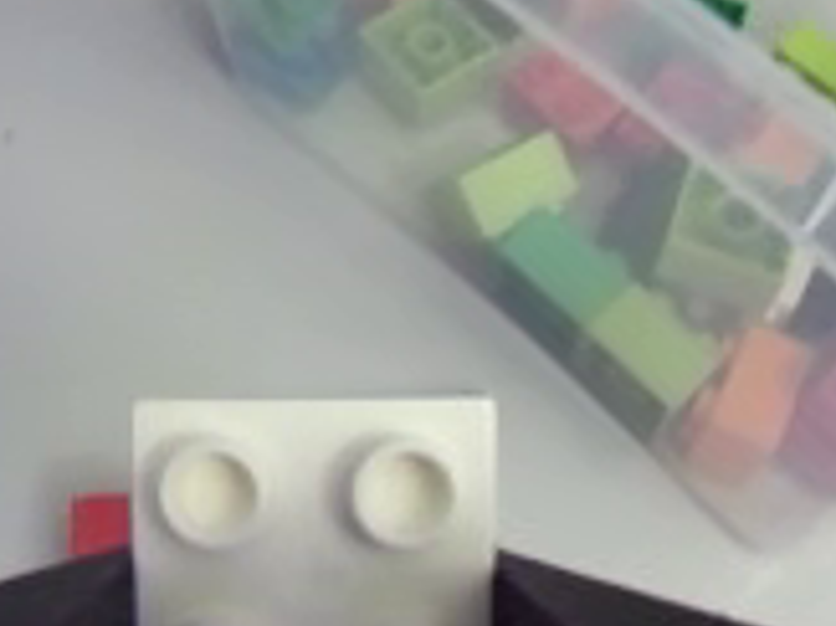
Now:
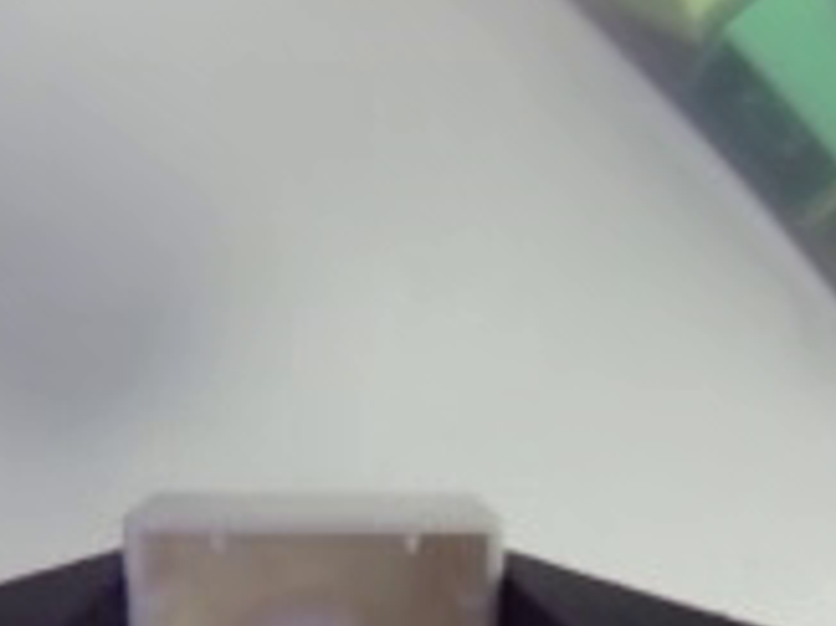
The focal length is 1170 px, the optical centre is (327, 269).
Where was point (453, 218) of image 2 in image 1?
[358, 387]
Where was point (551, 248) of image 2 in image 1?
[419, 401]
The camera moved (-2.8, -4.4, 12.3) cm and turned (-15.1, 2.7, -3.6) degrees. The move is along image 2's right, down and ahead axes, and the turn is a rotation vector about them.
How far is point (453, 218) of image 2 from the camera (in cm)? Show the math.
Match in image 1: (358, 387)
Lens distortion: small
Corrected for the turn = (358, 387) rotated by (15.1, -2.7, 3.6) degrees = (305, 77)
Shift in x = 305 - 453 = -148 px
Pixels from centre = 305 - 327 = -22 px
Depth = (focal length * move right - pixels from centre * move ahead) / shift = (1170 * (-2.8) - (-22) * 12.3) / (-148) = (-3276 - (-270.6)) / (-148) = -3005.4 / (-148) = 20.3 cm
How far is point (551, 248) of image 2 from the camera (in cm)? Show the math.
Match in image 1: (419, 401)
Lens distortion: small
Corrected for the turn = (419, 401) rotated by (15.1, -2.7, 3.6) degrees = (365, 95)
Shift in x = 365 - 551 = -186 px
Pixels from centre = 365 - 327 = 38 px
Depth = (focal length * move right - pixels from centre * move ahead) / shift = (1170 * (-2.8) - 38 * 12.3) / (-186) = (-3276 - 467.4) / (-186) = -3743.4 / (-186) = 20.1 cm
